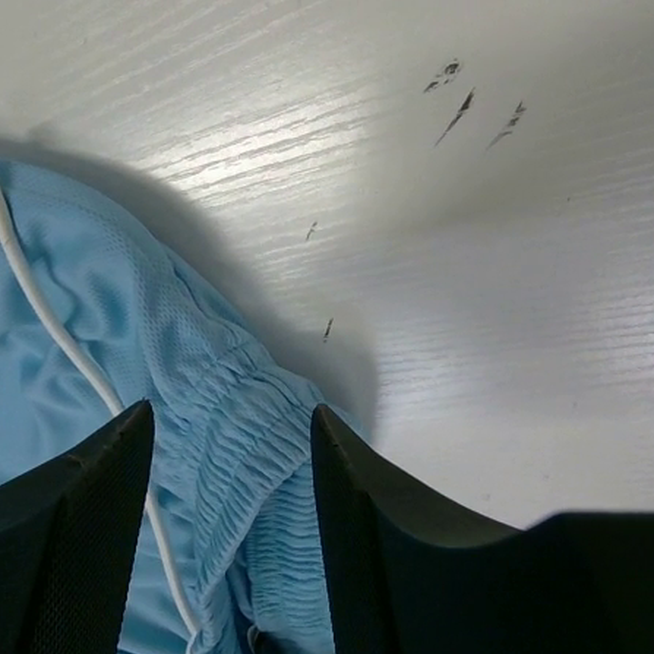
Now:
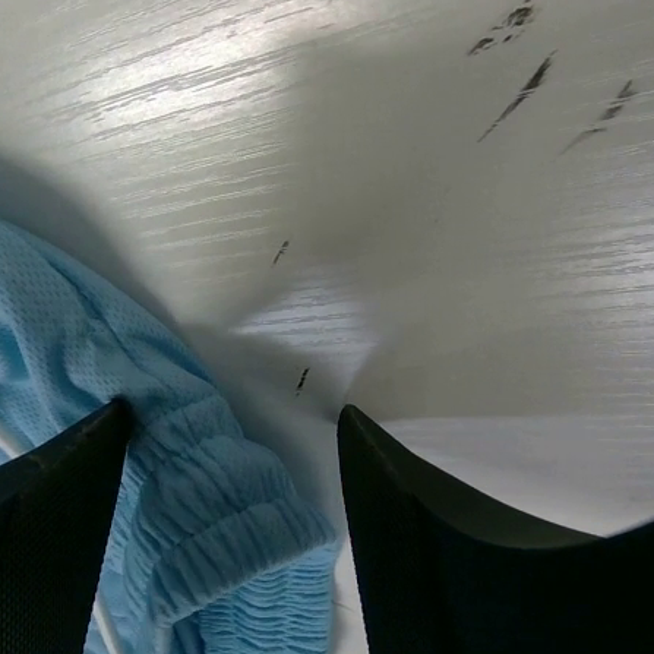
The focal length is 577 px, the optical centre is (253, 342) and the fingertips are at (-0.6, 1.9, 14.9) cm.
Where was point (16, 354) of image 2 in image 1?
[121, 313]
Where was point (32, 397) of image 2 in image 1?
[123, 353]
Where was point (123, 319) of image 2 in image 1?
[197, 284]
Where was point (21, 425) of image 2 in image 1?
[116, 375]
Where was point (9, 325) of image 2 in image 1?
[121, 287]
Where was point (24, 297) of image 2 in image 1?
[133, 262]
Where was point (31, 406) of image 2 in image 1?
[122, 359]
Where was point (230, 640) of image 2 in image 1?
[273, 578]
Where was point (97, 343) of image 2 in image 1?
[180, 296]
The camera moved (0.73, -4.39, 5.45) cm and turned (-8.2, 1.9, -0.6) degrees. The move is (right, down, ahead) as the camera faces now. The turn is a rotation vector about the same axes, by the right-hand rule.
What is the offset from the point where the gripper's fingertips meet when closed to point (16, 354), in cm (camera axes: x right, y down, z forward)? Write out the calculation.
Same point in image 1: (121, 313)
Lens distortion: small
With the camera's turn undone = (121, 313) rotated by (8.2, -1.9, 0.6) degrees = (99, 227)
Disparity in y = 227 - 354 = -127 px
Pixels from centre = 227 - 342 = -115 px
Depth = (focal length × move down - pixels from centre × move ahead) / disparity = (577 × (-4.39) - (-115) × 5.45) / (-127) = (-2533.03 - (-626.75)) / (-127) = -1906.28 / (-127) = 15.0 cm
Right of the camera = (x - centre x) × depth / focal length = (16 - 253) × 15.0 / 577 = -6.2 cm
Down from the camera = (y - centre y) × depth / focal length = (354 - 342) × 15.0 / 577 = 0.3 cm
From the fingertips = (right, down, depth) - fingertips = (-6.2, 0.3, 15.0) - (-0.6, 1.9, 14.9) = (-5.6, -1.6, 0.1) cm
Between the fingers? no
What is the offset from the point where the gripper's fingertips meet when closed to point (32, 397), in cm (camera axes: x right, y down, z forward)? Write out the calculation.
Same point in image 1: (123, 353)
Lens distortion: small
With the camera's turn undone = (123, 353) rotated by (8.2, -1.9, 0.6) degrees = (102, 268)
Disparity in y = 268 - 397 = -129 px
Pixels from centre = 268 - 342 = -74 px
Depth = (focal length × move down - pixels from centre × move ahead) / disparity = (577 × (-4.39) - (-74) × 5.45) / (-129) = (-2533.03 - (-403.3)) / (-129) = -2129.73 / (-129) = 16.5 cm
Right of the camera = (x - centre x) × depth / focal length = (32 - 253) × 16.5 / 577 = -6.3 cm
Down from the camera = (y - centre y) × depth / focal length = (397 - 342) × 16.5 / 577 = 1.6 cm
From the fingertips = (right, down, depth) - fingertips = (-6.3, 1.6, 16.5) - (-0.6, 1.9, 14.9) = (-5.7, -0.3, 1.6) cm
Between the fingers? no
